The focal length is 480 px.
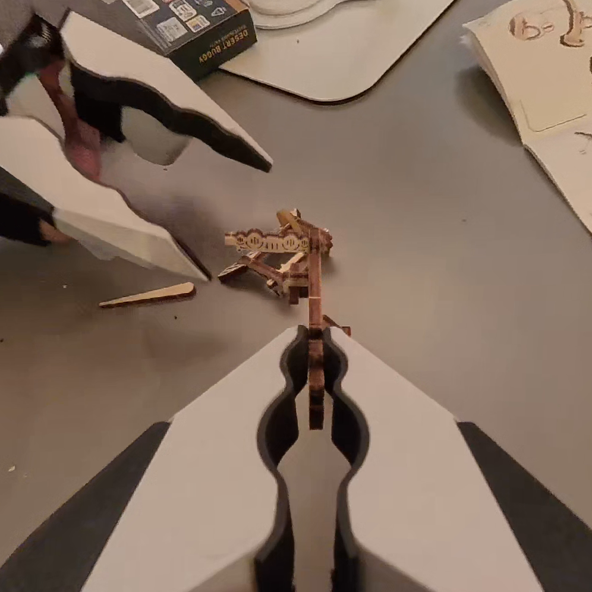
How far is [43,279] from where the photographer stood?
11.40 inches

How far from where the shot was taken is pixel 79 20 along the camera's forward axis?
23.5 centimetres

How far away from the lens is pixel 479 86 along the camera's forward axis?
12.03 inches

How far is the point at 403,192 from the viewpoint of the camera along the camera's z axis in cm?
27.0

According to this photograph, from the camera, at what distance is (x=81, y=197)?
20.7 centimetres

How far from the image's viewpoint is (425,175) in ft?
0.90

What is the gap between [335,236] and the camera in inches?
10.31

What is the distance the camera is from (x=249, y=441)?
87 mm

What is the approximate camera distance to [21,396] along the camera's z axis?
0.24 meters
